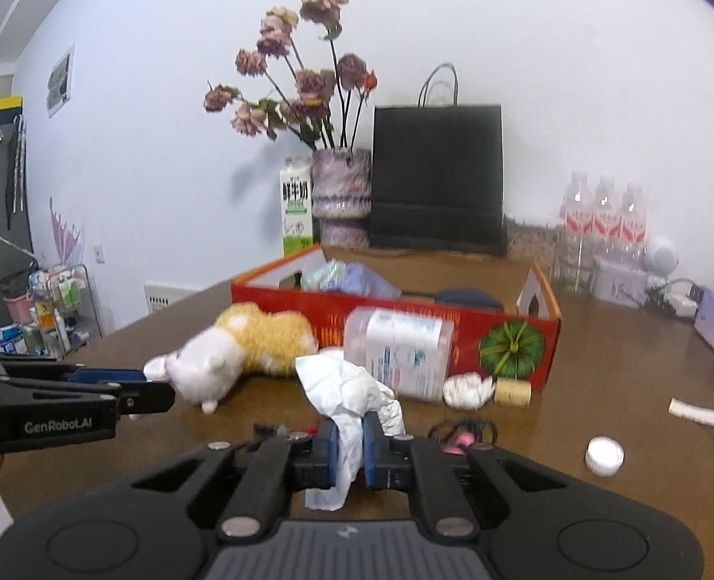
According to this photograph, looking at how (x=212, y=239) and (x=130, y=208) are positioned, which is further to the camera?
(x=130, y=208)

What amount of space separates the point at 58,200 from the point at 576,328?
7.599ft

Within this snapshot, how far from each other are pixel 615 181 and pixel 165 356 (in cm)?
84.2

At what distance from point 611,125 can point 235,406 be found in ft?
2.695

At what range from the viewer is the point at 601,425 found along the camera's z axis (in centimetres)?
23.8

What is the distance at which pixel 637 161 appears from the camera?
55.4 centimetres

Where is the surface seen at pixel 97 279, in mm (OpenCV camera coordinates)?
(-1284, -91, 1476)

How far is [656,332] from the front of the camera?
41.4 cm

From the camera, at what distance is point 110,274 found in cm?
140.2

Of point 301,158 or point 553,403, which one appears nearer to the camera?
point 553,403

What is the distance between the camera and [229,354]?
292 millimetres

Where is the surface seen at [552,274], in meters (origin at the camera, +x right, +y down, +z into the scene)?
(0.365, -0.039, 0.612)

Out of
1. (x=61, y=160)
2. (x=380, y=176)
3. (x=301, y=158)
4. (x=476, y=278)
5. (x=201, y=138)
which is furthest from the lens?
(x=61, y=160)

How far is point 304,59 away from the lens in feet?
2.593

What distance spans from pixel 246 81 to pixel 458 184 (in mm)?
674

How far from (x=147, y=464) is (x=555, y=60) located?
913 millimetres

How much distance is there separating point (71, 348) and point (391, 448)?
2025mm

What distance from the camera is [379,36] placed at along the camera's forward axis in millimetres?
702

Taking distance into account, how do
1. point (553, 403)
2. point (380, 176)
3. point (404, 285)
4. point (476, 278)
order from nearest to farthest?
1. point (553, 403)
2. point (476, 278)
3. point (404, 285)
4. point (380, 176)

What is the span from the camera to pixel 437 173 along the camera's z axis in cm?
65.2

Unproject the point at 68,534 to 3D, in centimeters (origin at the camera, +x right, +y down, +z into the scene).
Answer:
(-4.9, 3.9, 3.6)

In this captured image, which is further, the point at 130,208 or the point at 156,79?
the point at 130,208

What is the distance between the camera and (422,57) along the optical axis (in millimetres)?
685
